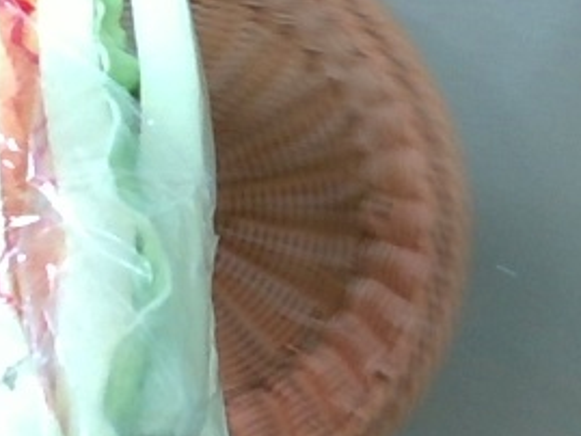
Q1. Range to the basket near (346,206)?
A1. 41.0 cm

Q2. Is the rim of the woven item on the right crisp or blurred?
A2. Blurred

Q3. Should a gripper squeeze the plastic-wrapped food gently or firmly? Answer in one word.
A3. Gently

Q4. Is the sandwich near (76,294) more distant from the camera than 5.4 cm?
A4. yes

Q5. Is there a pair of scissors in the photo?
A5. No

